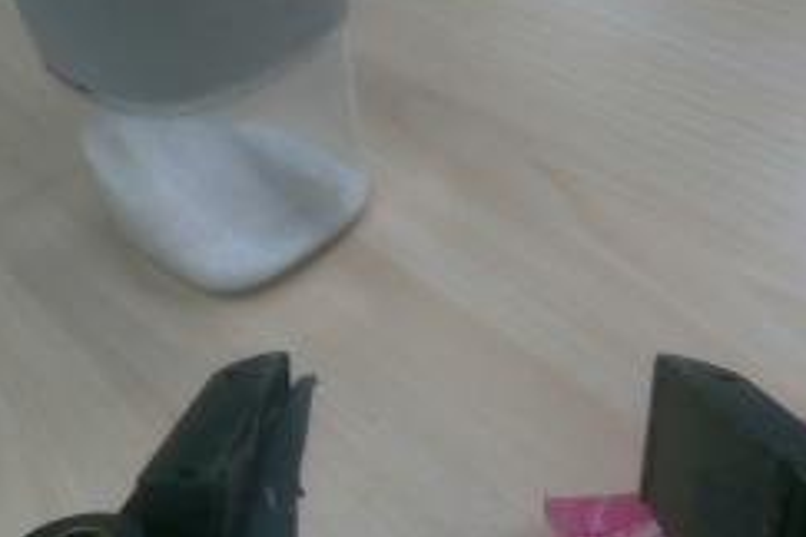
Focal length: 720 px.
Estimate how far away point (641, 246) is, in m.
0.228
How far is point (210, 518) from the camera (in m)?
0.069
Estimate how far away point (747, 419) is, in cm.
8.1
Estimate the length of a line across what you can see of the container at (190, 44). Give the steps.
Physical span ≈ 7.4 cm
Edges: (78, 128), (352, 100)
Span in pixels = √((352 − 78)² + (128 − 100)²) = 275 px
